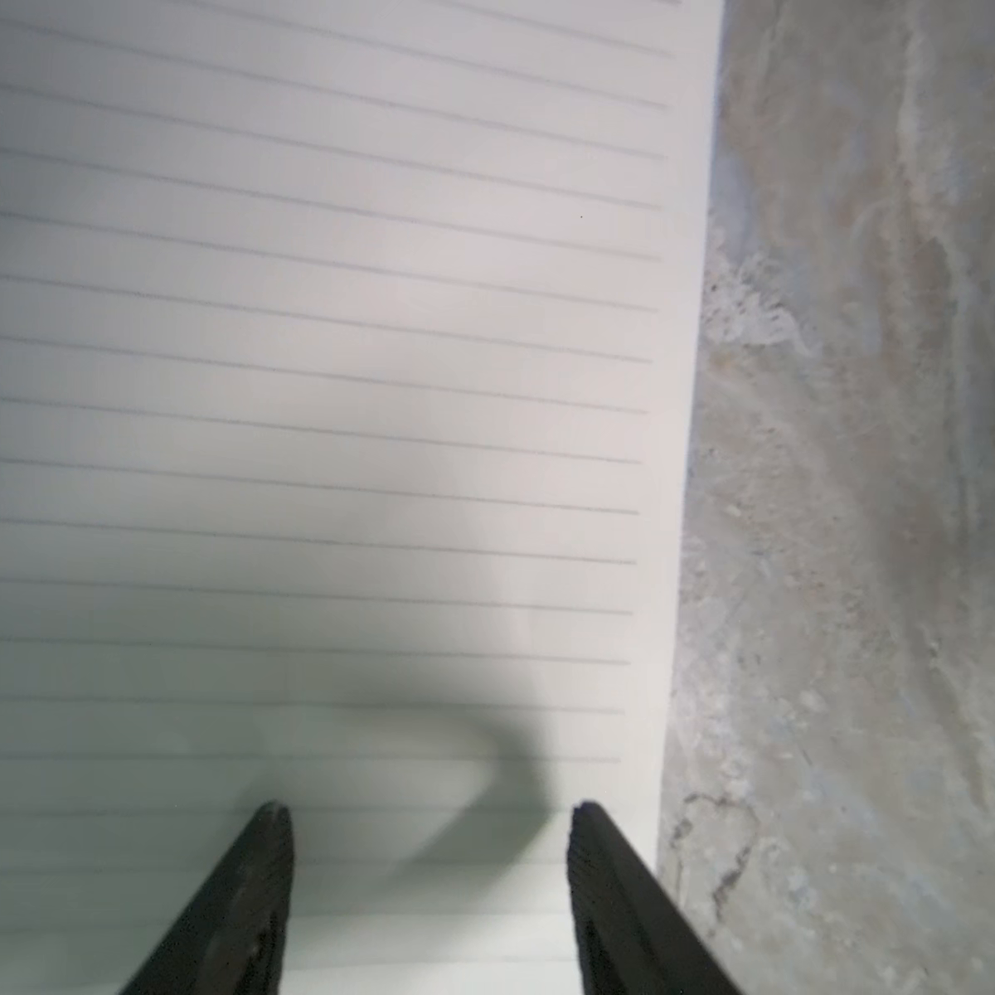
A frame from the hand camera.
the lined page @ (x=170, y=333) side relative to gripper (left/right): left
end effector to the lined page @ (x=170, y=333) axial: 3.0 cm
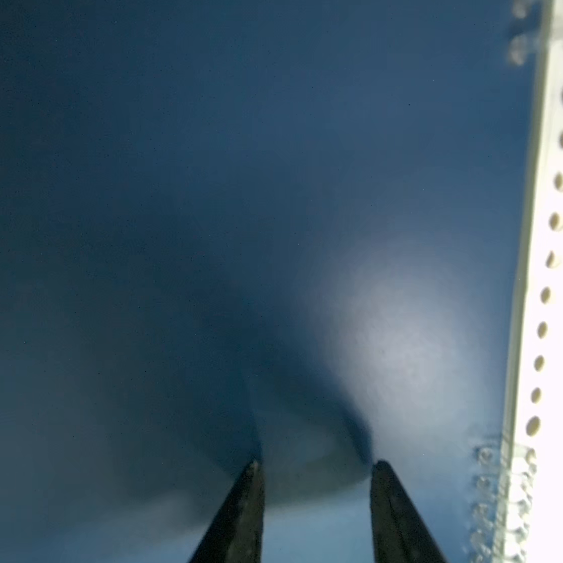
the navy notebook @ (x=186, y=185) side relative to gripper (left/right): left
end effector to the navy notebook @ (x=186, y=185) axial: 1.9 cm
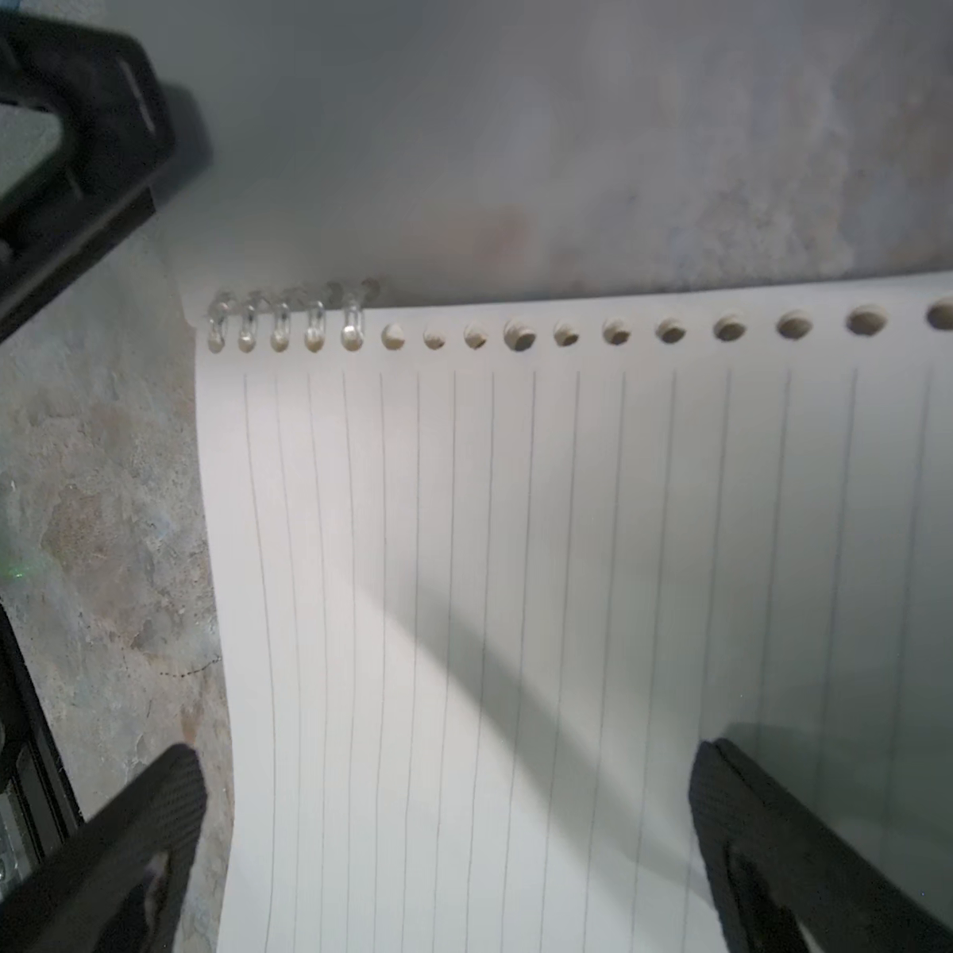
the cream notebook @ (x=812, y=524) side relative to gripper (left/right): right
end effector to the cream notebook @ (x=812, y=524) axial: 1.5 cm
